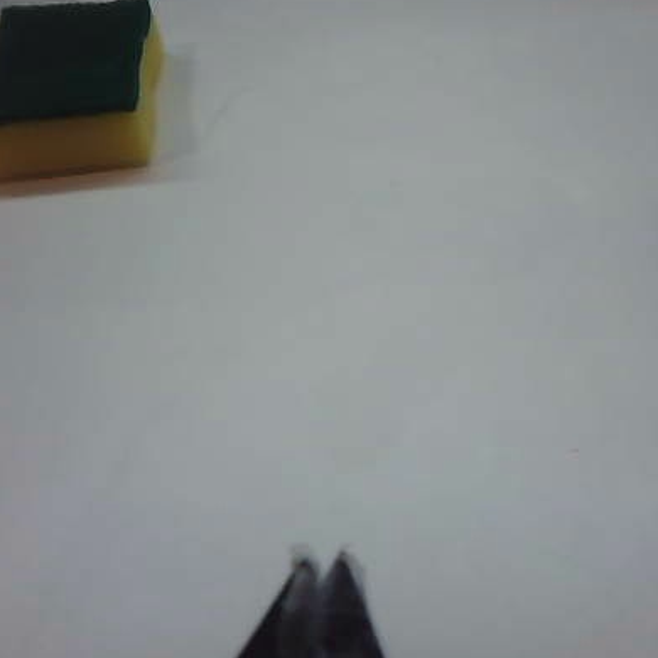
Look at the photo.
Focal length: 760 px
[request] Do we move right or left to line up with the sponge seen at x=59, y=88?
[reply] left
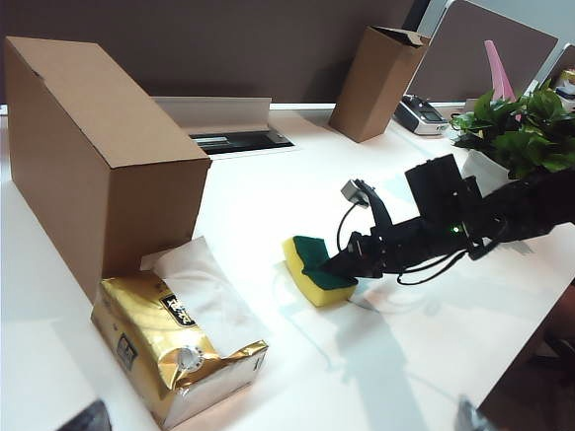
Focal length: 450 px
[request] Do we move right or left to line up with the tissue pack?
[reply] left
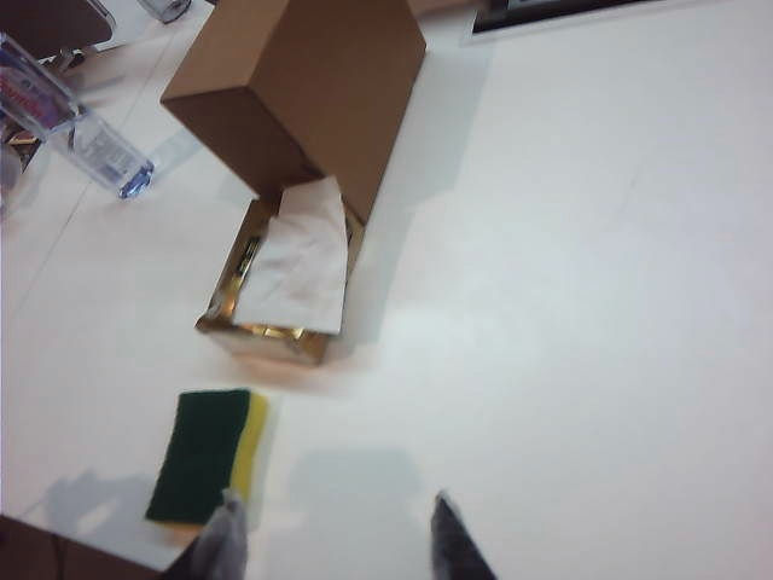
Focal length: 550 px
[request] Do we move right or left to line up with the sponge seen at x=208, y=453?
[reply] left
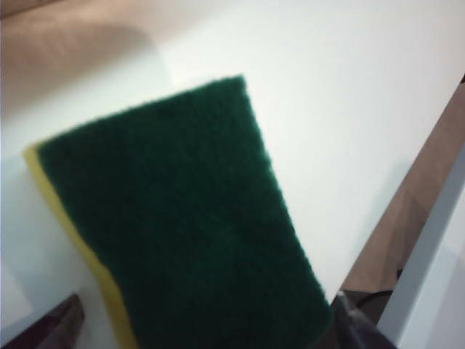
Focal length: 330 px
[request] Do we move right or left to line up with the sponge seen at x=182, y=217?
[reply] left
